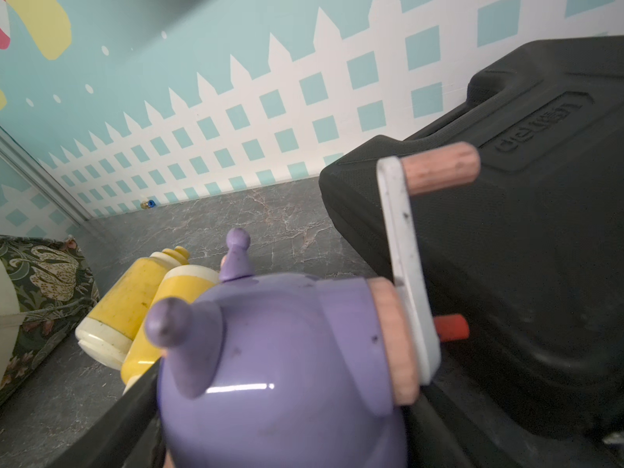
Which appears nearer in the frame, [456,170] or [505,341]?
[456,170]

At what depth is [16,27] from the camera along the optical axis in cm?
35.8

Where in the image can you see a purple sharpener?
(283,364)

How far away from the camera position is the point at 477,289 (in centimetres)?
11.0

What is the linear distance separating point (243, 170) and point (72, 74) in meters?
0.321

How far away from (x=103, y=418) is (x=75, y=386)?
0.860ft

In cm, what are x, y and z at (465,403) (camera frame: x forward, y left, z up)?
(14.2, -7.6, -7.9)

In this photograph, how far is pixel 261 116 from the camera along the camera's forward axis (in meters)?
0.363

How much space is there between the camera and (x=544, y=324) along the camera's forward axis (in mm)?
97

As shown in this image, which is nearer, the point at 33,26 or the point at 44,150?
the point at 33,26

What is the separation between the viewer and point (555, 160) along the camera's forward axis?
0.467 feet

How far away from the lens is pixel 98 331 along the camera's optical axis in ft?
0.485

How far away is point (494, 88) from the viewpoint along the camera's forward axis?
0.727 ft

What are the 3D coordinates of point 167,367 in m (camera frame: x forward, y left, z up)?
(0.072, 0.042, -0.035)

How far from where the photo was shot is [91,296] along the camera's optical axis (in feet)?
1.053

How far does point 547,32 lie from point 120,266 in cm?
56.1

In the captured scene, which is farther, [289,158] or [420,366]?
[289,158]

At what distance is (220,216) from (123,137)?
27.7cm
